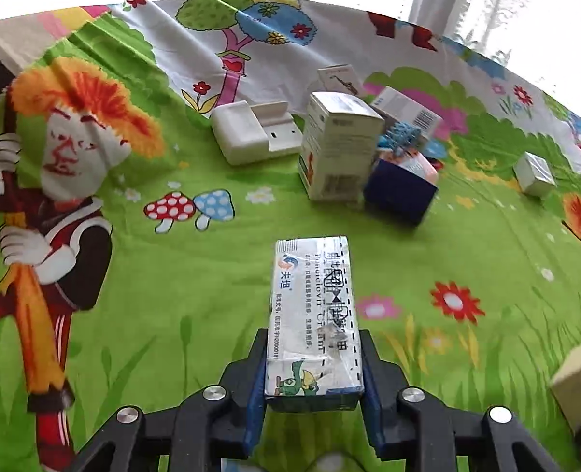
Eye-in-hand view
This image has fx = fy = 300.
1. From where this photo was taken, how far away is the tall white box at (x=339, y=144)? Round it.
18 centimeters
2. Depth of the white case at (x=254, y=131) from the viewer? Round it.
23 centimeters
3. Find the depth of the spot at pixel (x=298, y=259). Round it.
13 centimeters
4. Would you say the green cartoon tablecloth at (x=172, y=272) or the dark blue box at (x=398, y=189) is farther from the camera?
the dark blue box
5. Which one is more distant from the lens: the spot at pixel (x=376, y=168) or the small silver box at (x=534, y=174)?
the small silver box at (x=534, y=174)
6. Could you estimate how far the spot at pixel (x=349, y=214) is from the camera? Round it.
21 centimeters
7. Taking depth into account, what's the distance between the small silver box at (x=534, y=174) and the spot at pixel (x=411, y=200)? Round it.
22 centimeters
